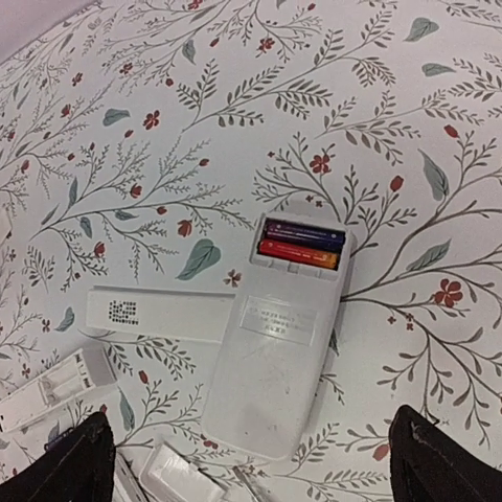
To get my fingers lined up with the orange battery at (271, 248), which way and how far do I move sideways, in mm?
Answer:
From here, 12 mm right.
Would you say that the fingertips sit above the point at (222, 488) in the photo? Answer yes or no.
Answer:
Yes.
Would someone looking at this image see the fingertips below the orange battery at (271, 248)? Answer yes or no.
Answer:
Yes.
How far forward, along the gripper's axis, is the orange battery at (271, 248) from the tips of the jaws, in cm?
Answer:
Approximately 11.1 cm.
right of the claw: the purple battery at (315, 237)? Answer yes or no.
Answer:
Yes.
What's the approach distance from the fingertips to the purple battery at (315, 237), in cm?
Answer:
11.0 cm from the fingertips.
